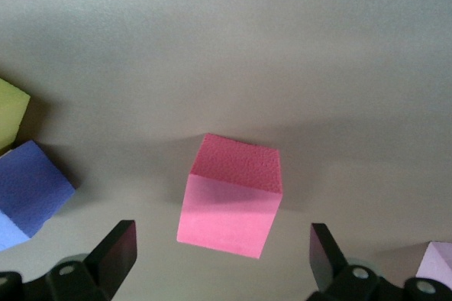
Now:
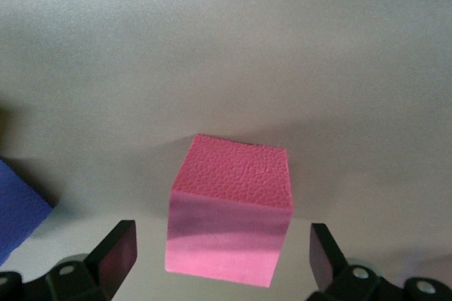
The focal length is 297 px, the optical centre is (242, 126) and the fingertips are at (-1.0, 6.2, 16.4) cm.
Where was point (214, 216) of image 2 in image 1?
[221, 197]
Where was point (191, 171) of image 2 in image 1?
[204, 161]
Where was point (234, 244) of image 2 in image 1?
[234, 220]
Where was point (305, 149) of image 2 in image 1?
[294, 150]
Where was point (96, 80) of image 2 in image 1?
[128, 84]
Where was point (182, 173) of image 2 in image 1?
[197, 162]
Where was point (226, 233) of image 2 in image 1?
[228, 211]
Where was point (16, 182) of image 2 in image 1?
[48, 165]
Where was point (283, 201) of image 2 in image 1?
[275, 188]
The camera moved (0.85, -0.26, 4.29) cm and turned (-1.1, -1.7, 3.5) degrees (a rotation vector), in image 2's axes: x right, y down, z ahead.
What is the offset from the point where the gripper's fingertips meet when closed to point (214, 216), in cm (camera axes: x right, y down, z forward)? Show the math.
Match in image 1: (221, 197)
Lens distortion: small
With the camera's turn undone = (221, 197) rotated by (1.1, 1.7, -3.5) degrees = (234, 192)
Shift in y = 192 − 216 = -24 px
Pixels from centre = 192 − 126 = 66 px
Depth = (focal length × move down − pixels from centre × move ahead) ÷ shift = (297 × (-0.26) − 66 × 4.29) ÷ (-24) = (-77.22 − 283.14) ÷ (-24) = -360.36 ÷ (-24) = 15.0 cm
Right of the camera = (x − centre x) × depth ÷ focal length = (214 − 242) × 15.0 ÷ 297 = -1.4 cm
Down from the camera = (y − centre y) × depth ÷ focal length = (216 − 126) × 15.0 ÷ 297 = 4.5 cm
From the fingertips = (right, down, depth) − fingertips = (-1.4, 4.5, 15.0) − (-1.0, 6.2, 16.4) = (-0.4, -1.7, -1.4) cm
Between the fingers? maybe
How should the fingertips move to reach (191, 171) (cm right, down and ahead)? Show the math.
Match in image 1: (204, 161)
Lens distortion: small
With the camera's turn undone = (204, 161) rotated by (1.1, 1.7, -3.5) degrees = (215, 157)
Shift in x = 215 − 191 = 24 px
Pixels from centre = 215 − 242 = -27 px
Depth = (focal length × move right − pixels from centre × move ahead) ÷ shift = (297 × 0.85 − (-27) × 4.29) ÷ 24 = (252.45 − (-115.83)) ÷ 24 = 368.28 ÷ 24 = 15.3 cm
Right of the camera = (x − centre x) × depth ÷ focal length = (191 − 242) × 15.3 ÷ 297 = -2.6 cm
Down from the camera = (y − centre y) × depth ÷ focal length = (171 − 126) × 15.3 ÷ 297 = 2.3 cm
From the fingertips = (right, down, depth) − fingertips = (-2.6, 2.3, 15.3) − (-1.0, 6.2, 16.4) = (-1.6, -3.9, -1.1) cm
Between the fingers? no
